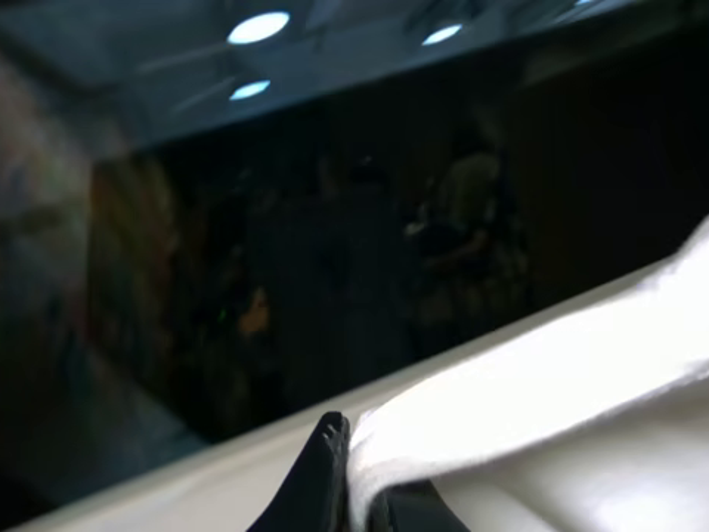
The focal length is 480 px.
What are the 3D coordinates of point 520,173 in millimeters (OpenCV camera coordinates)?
(263, -146, 758)

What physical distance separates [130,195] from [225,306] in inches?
7.64

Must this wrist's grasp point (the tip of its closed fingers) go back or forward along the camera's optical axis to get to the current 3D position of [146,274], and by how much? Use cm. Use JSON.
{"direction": "forward", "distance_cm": 55.6}

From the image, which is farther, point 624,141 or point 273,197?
point 624,141

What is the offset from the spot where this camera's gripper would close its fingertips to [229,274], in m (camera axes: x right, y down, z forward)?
(-0.175, -0.022, 0.581)

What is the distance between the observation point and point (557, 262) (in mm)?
797

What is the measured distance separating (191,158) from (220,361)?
28.6cm

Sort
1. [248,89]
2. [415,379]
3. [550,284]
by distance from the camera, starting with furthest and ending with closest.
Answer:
1. [550,284]
2. [415,379]
3. [248,89]

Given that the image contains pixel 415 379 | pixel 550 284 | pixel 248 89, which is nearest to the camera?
pixel 248 89

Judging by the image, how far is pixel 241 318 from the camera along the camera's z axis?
0.688 meters

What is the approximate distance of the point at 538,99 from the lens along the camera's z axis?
2.443 feet

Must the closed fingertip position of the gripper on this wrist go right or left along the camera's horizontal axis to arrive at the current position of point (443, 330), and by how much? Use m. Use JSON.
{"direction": "right", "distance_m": 0.143}

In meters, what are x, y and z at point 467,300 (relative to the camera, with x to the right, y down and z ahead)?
(0.181, 0.056, 0.770)

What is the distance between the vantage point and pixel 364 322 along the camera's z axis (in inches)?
28.88

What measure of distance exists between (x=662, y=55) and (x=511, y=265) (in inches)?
16.90

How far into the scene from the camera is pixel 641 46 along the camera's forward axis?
77.1 cm

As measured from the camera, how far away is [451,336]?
2.533ft

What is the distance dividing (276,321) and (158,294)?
0.167m

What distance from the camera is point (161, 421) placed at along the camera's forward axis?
0.681 m

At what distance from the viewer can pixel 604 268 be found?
0.820 m

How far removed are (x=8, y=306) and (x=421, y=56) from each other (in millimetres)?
656

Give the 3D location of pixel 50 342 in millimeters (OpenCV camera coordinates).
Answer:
(-404, 101, 635)

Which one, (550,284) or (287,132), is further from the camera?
(550,284)

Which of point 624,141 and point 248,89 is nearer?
point 248,89

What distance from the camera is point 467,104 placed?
72.0 centimetres

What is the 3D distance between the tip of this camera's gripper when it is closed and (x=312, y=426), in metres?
0.646

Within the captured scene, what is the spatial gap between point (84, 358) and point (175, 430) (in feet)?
0.525
